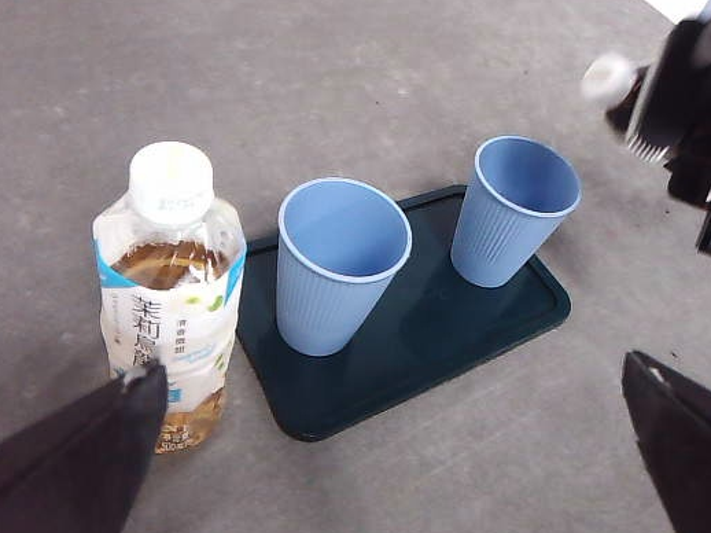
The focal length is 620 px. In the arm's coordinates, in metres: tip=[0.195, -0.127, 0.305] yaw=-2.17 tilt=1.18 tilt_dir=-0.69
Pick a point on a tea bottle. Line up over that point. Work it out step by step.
Tea bottle: at (168, 291)
Where the gripper would land: below the picture
Gap right in the picture ~ -0.073 m
Gap up in the picture ~ 0.099 m
Picture right, in the arm's axes = (cos(yaw), sin(yaw)) = (cos(-2.17), sin(-2.17)) = (-0.564, -0.826)
Picture up, in the arm's axes = (-sin(yaw), cos(yaw)) = (0.826, -0.564)
Move = gap right * picture right + gap up * picture up = -0.073 * (-0.564, -0.826) + 0.099 * (0.826, -0.564) = (0.123, 0.004) m
Target = tip + move = (0.195, -0.127) + (0.123, 0.004) = (0.318, -0.123) m
Distance to move = sqrt(0.123**2 + 0.004**2) = 0.123 m
Lined up to begin with (within 0.02 m)? 0.123 >= 0.02, so no
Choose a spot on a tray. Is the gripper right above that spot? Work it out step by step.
Tray: at (415, 333)
Where the gripper would land: below the picture
Gap right in the picture ~ 0.075 m
Gap up in the picture ~ 0.222 m
Picture right, in the arm's axes = (cos(yaw), sin(yaw)) = (cos(-2.17), sin(-2.17)) = (-0.564, -0.826)
Picture up, in the arm's axes = (-sin(yaw), cos(yaw)) = (0.826, -0.564)
Move = gap right * picture right + gap up * picture up = 0.075 * (-0.564, -0.826) + 0.222 * (0.826, -0.564) = (0.141, -0.187) m
Target = tip + move = (0.195, -0.127) + (0.141, -0.187) = (0.336, -0.314) m
Distance to move = sqrt(0.141**2 + (-0.187)**2) = 0.234 m
Lined up (within 0.02 m)? 0.234 >= 0.02, so no
